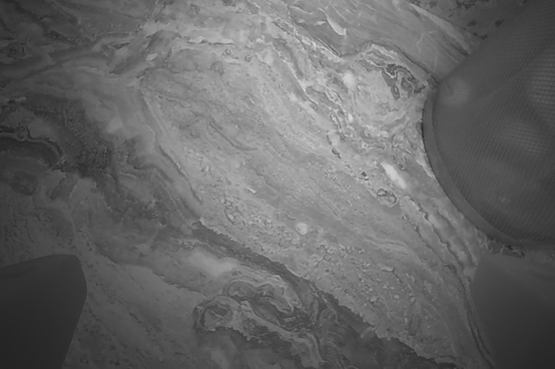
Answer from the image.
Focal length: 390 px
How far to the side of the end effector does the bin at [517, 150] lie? Right 7.6 inches
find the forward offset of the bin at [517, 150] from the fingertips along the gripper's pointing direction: About 8.2 inches
